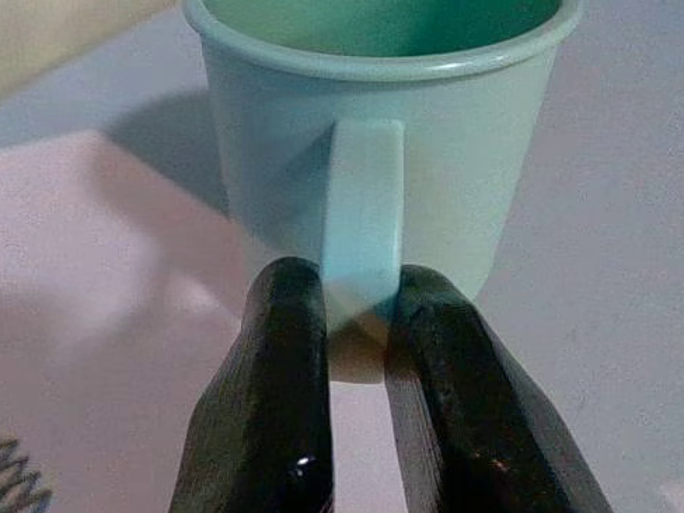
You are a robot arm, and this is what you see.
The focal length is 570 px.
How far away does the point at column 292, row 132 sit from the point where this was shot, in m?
0.108 meters.

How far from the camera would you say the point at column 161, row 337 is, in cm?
16.7 centimeters.

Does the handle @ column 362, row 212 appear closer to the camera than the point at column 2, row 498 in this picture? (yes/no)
Yes.

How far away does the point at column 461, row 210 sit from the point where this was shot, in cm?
12.3 centimeters.

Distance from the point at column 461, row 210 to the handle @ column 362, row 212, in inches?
1.6 inches.

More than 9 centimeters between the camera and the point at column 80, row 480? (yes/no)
Yes.

